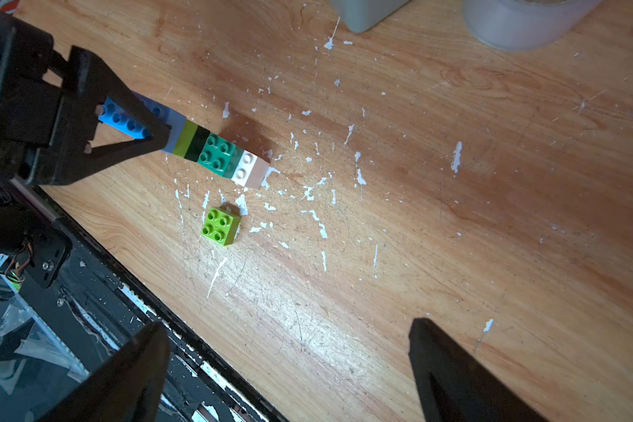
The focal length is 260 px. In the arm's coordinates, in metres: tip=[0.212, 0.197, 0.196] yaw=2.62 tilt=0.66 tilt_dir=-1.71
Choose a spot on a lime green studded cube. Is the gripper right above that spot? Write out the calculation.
Lime green studded cube: at (221, 225)
Going straight down, the gripper lands at: (340, 264)
Gap right in the image: about -0.125 m
Gap up in the image: about 0.035 m
Image right, in the arm's axes = (cos(yaw), sin(yaw)) = (cos(2.62), sin(2.62)) = (-0.867, 0.498)
Image up, in the arm's axes = (-sin(yaw), cos(yaw)) = (-0.498, -0.867)
Move = gap right * image right + gap up * image up = -0.125 * (-0.867, 0.498) + 0.035 * (-0.498, -0.867) = (0.091, -0.093) m
Target = tip + move = (0.212, 0.197) + (0.091, -0.093) = (0.303, 0.104) m
Length of the move = sqrt(0.091^2 + (-0.093)^2) = 0.130 m
Lined up (within 0.02 m)? 0.130 >= 0.02, so no
